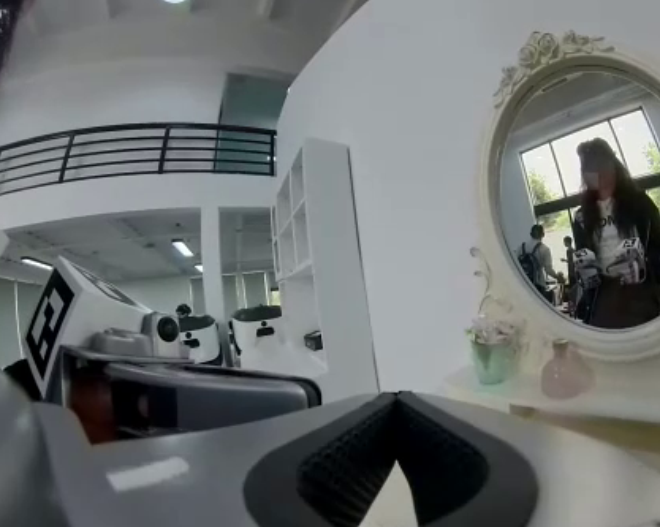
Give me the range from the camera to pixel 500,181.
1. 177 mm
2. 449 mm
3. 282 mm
2
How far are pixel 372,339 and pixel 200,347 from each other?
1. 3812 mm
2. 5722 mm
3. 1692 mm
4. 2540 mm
3
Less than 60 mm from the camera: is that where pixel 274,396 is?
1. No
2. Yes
1
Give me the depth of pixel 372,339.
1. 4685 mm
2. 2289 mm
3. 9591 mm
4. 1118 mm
4
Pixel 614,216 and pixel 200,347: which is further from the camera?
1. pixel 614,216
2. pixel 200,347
2
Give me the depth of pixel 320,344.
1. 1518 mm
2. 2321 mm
1
